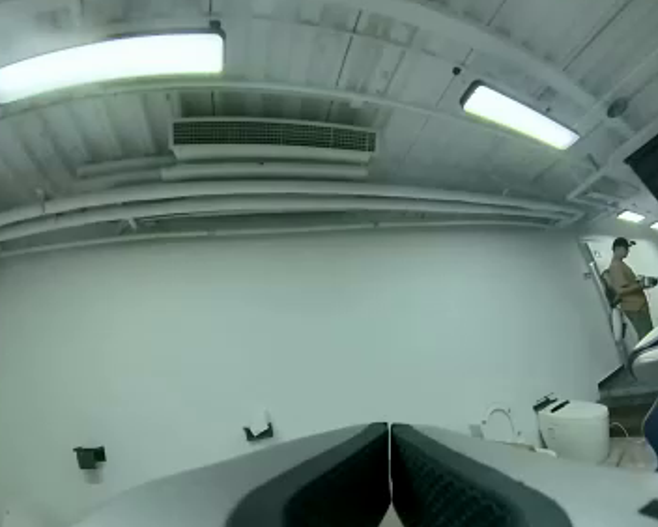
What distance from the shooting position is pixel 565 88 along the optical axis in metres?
1.45

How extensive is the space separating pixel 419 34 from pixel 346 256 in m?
1.69

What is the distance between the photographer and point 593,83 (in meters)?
1.47

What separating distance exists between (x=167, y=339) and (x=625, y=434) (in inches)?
156.79

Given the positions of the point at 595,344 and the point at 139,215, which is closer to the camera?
the point at 139,215

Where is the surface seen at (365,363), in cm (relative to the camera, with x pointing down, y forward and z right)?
(74.7, 201.5, 25.7)

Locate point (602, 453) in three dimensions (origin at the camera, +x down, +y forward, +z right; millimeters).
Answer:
(1566, 1335, 2187)

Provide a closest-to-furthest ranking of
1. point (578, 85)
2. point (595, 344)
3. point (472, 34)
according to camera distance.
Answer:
point (472, 34), point (578, 85), point (595, 344)

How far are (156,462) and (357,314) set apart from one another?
176.2 centimetres

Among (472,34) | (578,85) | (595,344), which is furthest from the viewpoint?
(595,344)

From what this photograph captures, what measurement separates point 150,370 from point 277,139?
67.55 inches

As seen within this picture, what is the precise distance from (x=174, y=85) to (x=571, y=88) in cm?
252.1

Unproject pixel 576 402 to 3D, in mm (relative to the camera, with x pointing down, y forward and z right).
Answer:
(1298, 1813, 2268)

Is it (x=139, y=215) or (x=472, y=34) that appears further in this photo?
(x=139, y=215)

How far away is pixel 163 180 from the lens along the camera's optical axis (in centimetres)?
180.3

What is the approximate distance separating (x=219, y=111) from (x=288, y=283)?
1290 mm

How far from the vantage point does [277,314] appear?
2073 millimetres

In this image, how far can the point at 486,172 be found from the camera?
8.782 feet

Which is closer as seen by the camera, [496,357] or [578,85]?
[578,85]

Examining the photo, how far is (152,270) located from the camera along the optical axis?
6.715ft

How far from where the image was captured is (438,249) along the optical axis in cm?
263.5

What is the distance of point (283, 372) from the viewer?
1899 millimetres

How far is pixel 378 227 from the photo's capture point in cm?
250.6
